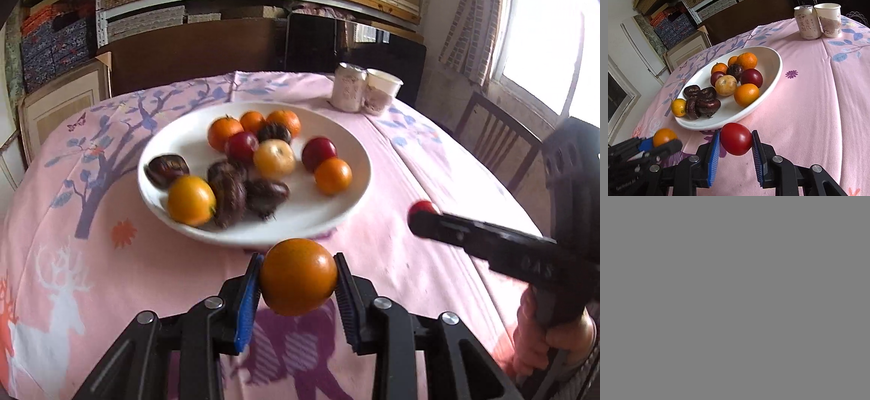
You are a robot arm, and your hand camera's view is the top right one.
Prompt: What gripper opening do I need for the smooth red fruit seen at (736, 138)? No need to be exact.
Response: Something like 3 centimetres.

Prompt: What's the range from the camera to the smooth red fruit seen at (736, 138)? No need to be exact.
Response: About 11 centimetres.

